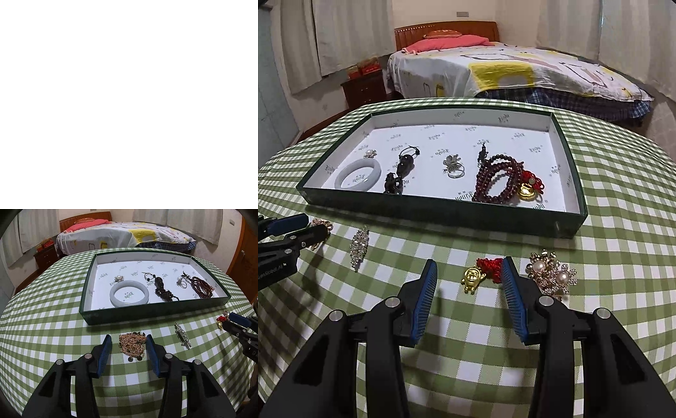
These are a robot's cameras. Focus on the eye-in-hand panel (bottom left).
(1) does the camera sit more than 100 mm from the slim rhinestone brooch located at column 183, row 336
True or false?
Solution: True
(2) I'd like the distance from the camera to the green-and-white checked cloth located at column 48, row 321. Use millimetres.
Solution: 141
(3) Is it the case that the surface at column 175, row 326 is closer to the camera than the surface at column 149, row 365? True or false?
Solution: False
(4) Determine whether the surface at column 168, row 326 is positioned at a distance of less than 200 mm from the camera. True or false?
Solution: True
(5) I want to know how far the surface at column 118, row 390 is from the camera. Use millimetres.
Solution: 89
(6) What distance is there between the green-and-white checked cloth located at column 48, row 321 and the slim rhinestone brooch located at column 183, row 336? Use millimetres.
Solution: 229
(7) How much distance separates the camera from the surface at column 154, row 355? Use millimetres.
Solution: 82
